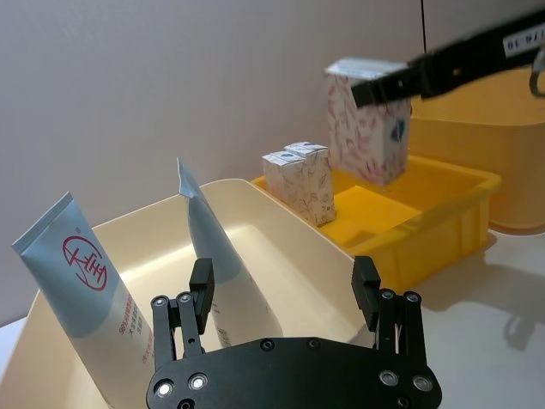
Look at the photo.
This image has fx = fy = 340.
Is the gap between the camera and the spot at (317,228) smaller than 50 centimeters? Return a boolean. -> true
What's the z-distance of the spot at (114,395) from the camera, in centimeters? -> Somewhere near 21.2 centimeters.
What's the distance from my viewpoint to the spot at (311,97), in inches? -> Roughly 19.8 inches.
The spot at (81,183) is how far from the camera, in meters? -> Somewhere near 0.418 meters.
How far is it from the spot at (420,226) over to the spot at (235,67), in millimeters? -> I'd say 314 millimeters.
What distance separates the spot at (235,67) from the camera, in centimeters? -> Approximately 44.7 centimeters.
